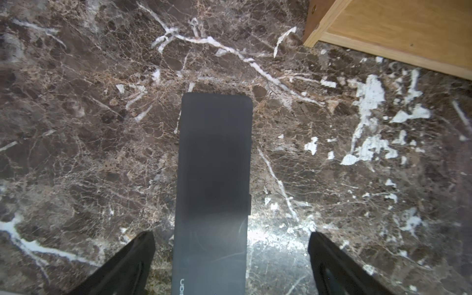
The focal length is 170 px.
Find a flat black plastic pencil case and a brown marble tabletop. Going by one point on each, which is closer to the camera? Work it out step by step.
Flat black plastic pencil case: at (214, 157), depth ≈ 15.3 cm
Brown marble tabletop: at (76, 128), depth ≈ 17.5 cm
Compare the depths: 15.3 < 17.5
Answer: flat black plastic pencil case
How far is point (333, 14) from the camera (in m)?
0.143
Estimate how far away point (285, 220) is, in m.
0.181
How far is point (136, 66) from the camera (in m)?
0.179
